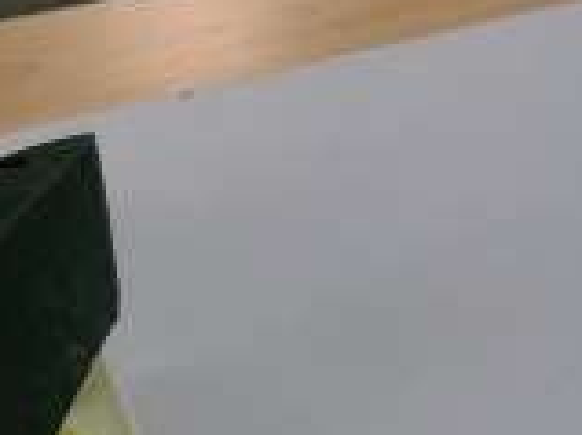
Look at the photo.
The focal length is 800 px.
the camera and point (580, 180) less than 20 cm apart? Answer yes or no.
No
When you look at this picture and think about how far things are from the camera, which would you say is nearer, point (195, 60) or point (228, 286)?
point (228, 286)
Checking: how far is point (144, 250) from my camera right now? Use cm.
30.9
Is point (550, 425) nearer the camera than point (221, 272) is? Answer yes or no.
Yes
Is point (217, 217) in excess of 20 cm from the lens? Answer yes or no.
Yes
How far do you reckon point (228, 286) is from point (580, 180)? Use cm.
15.7
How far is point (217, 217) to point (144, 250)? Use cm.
3.1
